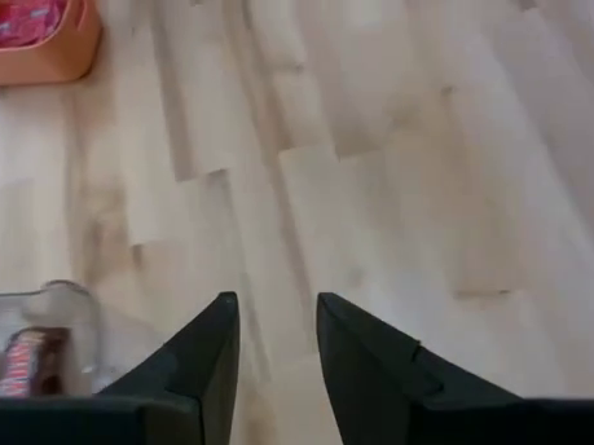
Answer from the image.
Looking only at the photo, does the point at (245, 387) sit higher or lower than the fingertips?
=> lower
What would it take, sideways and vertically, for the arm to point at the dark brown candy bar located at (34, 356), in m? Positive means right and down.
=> -0.16, +0.12
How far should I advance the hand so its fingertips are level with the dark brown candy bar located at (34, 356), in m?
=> 0.15
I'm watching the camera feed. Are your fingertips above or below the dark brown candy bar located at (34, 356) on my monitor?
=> above
